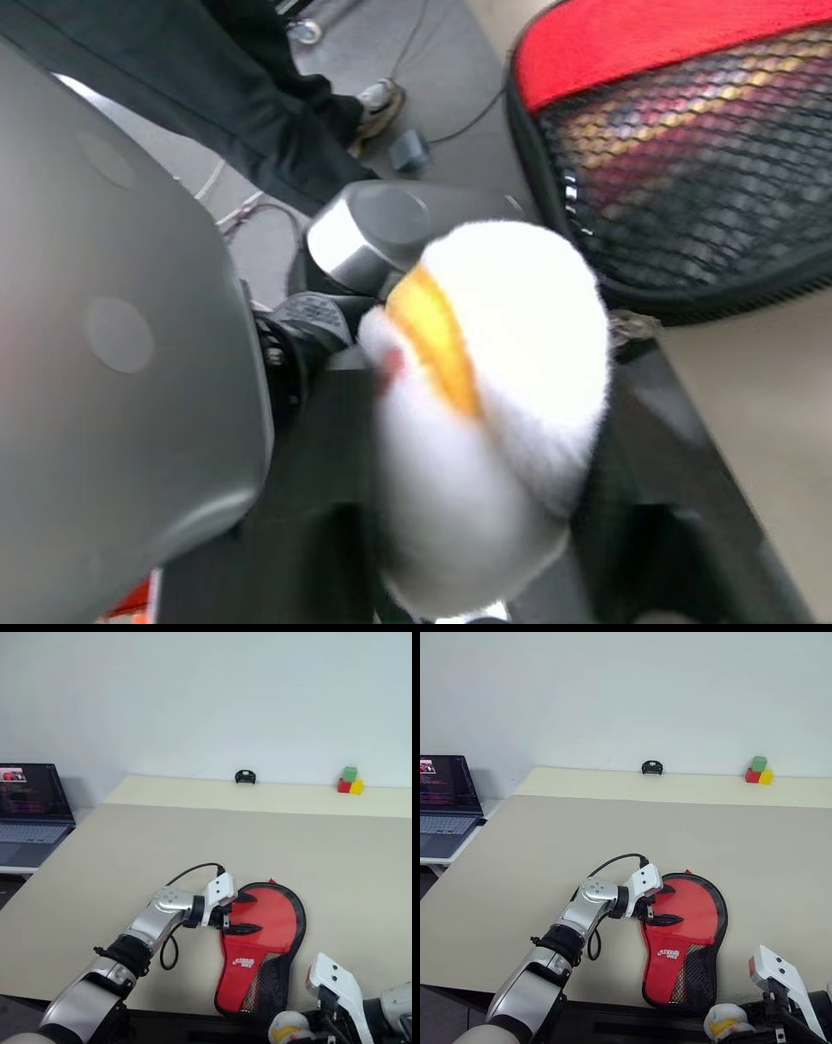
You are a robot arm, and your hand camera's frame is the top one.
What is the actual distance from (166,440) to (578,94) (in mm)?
170

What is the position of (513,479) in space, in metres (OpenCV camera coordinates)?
(0.012, 0.020, 0.065)

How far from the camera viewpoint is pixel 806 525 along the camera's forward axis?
0.126m

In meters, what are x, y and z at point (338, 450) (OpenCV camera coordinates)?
(-0.010, 0.017, 0.066)

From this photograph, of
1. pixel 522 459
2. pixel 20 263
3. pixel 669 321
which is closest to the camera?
pixel 522 459

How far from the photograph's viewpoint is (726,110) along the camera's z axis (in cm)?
15.9

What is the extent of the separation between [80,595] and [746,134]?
0.189 metres

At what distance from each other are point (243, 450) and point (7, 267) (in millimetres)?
50

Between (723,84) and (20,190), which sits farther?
(723,84)

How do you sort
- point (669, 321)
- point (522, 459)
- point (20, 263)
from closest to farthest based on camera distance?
point (522, 459) < point (20, 263) < point (669, 321)

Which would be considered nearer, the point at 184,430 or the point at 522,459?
the point at 522,459

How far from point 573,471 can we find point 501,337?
0.059 ft

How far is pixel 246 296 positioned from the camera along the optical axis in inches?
5.44

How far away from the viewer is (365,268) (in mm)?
337

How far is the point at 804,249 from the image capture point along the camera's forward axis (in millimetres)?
138

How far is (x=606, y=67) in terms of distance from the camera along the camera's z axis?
182mm

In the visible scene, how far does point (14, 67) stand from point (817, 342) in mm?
194

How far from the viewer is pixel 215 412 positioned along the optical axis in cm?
10.0

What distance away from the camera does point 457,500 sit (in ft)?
0.218

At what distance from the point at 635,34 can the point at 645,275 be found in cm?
8.6

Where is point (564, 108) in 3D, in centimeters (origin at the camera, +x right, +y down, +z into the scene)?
(5.3, -7.2, 18.8)

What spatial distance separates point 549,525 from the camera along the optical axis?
6.7 centimetres

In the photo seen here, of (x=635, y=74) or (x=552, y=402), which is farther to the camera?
(x=635, y=74)
